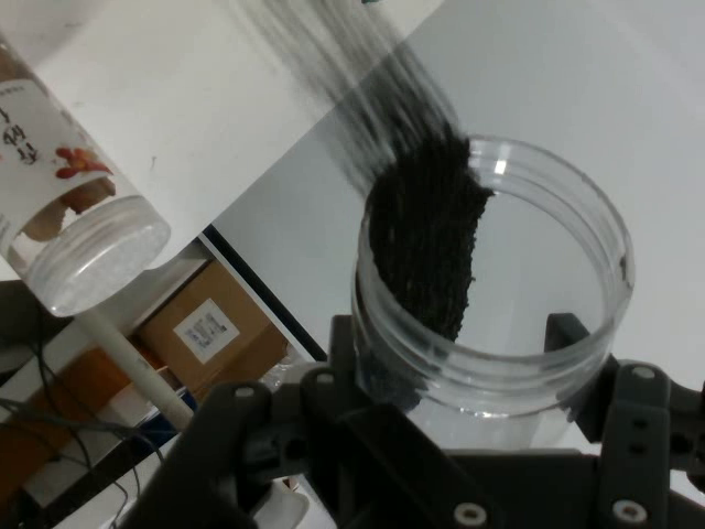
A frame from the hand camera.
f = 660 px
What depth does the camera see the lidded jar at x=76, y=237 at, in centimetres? Around 27.9 cm.
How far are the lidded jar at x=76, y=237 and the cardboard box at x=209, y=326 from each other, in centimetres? Around 112.9 cm.
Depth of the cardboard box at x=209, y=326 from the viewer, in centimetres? Around 138.4 cm.
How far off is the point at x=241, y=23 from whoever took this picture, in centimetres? Around 47.6 cm.
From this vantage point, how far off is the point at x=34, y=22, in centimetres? Around 32.5 cm.
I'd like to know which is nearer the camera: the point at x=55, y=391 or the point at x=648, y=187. The point at x=648, y=187.
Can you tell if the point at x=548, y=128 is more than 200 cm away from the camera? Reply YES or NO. NO.
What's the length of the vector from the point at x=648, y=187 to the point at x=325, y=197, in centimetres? Around 51.0 cm.
